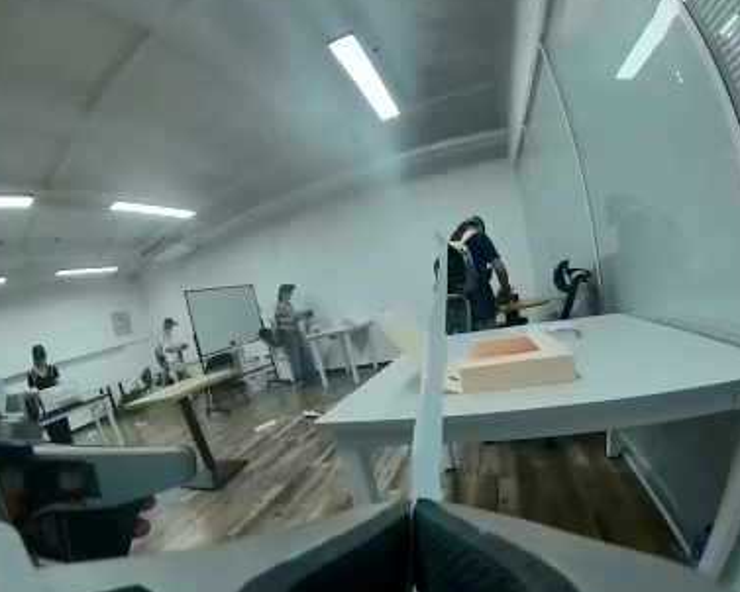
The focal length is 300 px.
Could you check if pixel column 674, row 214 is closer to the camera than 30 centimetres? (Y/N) N
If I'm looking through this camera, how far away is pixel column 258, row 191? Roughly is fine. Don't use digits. Four hundred seventy-one centimetres
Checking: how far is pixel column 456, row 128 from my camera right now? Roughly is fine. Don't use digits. Three hundred sixty-five centimetres
